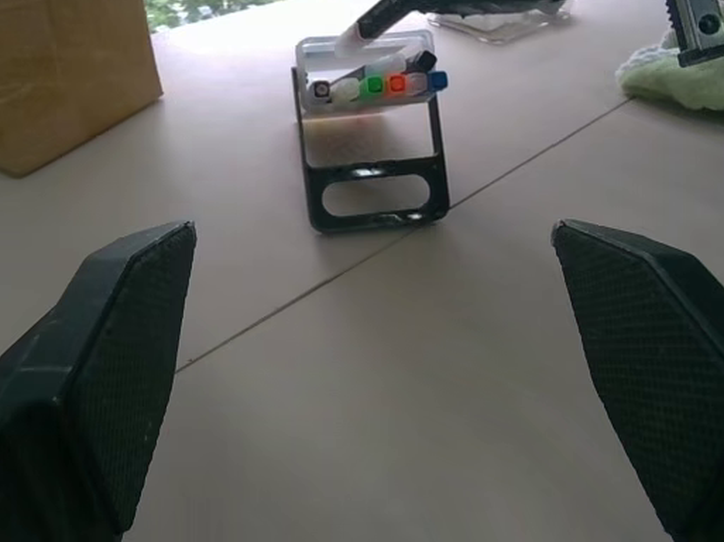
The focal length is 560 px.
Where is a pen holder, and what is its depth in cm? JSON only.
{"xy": [322, 93], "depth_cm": 26.7}
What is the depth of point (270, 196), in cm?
32.8
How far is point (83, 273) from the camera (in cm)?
7.3
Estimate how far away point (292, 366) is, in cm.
23.0
